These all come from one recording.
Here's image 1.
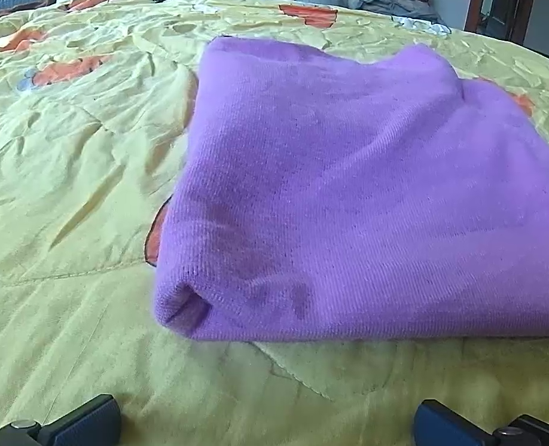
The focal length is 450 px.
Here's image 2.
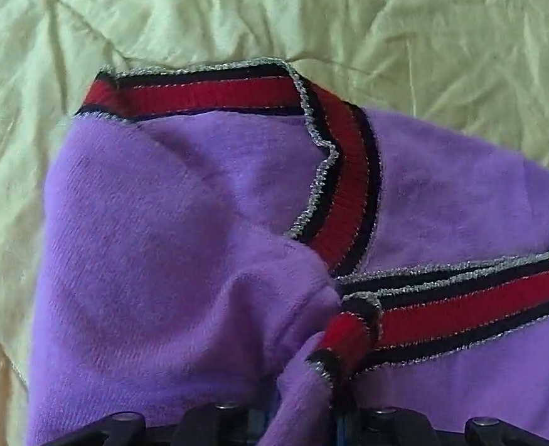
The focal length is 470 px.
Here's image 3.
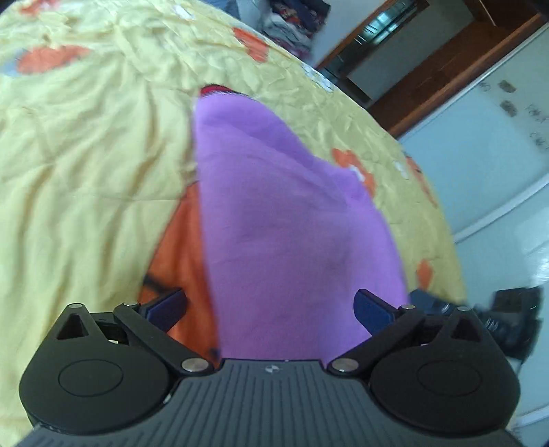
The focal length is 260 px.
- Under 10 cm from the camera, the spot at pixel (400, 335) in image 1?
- nope
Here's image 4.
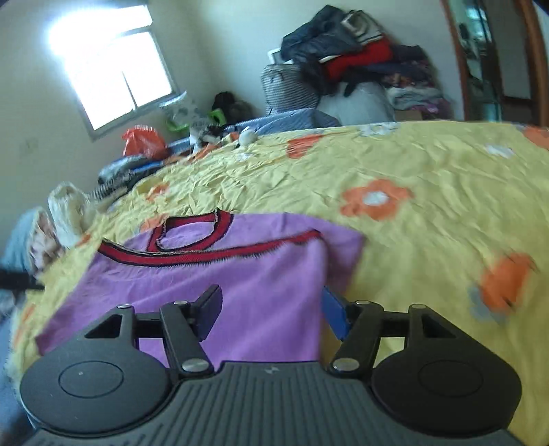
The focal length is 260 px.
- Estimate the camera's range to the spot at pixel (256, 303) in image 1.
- 15.1 cm
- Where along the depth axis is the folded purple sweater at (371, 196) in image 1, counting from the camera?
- 21.3 cm
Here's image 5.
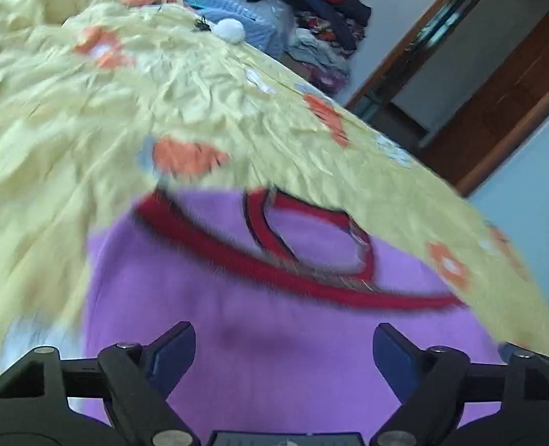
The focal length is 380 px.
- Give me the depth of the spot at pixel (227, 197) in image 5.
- 33.2 cm
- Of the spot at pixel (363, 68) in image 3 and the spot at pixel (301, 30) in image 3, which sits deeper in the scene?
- the spot at pixel (363, 68) in image 3
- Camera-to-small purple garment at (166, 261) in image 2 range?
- 13.6 cm
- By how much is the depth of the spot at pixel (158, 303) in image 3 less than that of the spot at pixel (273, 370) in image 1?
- 4.5 cm
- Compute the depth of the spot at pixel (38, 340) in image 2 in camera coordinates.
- 12.4 cm
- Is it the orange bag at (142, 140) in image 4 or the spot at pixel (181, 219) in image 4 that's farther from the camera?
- the orange bag at (142, 140) in image 4
